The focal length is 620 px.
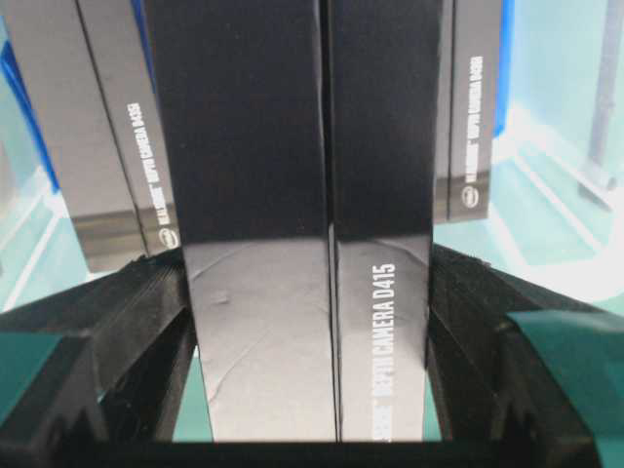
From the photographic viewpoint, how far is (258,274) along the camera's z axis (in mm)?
129

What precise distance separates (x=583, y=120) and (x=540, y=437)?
270 mm

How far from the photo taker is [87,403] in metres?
0.096

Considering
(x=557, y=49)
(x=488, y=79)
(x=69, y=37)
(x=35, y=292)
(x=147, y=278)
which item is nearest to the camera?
(x=147, y=278)

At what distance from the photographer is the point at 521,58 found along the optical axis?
363 millimetres

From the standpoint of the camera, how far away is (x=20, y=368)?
91 mm

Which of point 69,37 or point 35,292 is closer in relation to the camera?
point 69,37

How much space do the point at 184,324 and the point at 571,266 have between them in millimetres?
219

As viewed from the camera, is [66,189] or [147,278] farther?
[66,189]

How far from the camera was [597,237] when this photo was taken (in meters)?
0.298

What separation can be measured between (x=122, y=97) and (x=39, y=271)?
118 mm

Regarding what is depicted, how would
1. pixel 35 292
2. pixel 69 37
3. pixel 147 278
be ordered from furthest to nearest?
1. pixel 35 292
2. pixel 69 37
3. pixel 147 278

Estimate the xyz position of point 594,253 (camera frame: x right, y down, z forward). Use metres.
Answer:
(0.140, 0.012, 0.297)

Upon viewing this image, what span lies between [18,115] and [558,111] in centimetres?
29.8

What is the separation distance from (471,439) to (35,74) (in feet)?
0.757

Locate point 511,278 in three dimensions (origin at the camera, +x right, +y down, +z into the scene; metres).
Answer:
(0.041, 0.010, 0.123)

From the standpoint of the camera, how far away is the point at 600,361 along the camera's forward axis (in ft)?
0.293

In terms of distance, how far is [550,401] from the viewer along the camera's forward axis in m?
0.088

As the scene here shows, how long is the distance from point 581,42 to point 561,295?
0.272 m

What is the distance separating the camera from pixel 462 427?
12.4 cm

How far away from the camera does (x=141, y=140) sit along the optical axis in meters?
0.284

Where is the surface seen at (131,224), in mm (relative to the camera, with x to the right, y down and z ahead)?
(-84, -2, 304)
